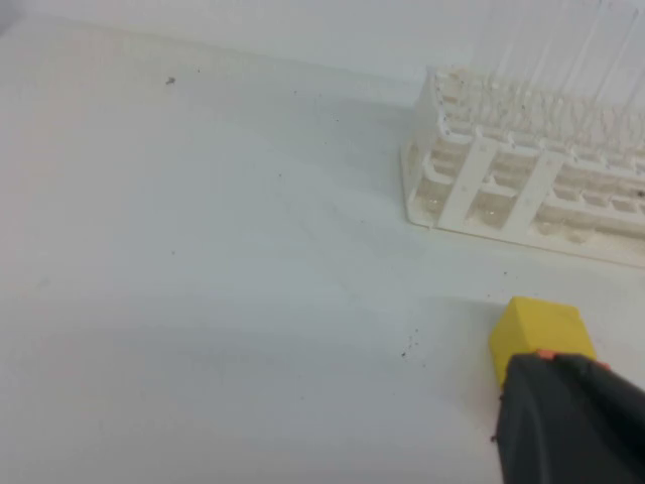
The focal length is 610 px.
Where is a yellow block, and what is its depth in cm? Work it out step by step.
Location: (534, 325)
Opposite edges: (490, 345), (582, 320)
Span in pixels = sqrt((582 - 490)^2 + (345 - 320)^2) = 95 px
Actual span ≈ 4.5 cm
Depth = focal length * actual span / span in pixels = 610 * 4.5 / 95 = 28.9 cm
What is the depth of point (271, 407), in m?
0.266
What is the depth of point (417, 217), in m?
0.398
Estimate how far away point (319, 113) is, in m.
0.507
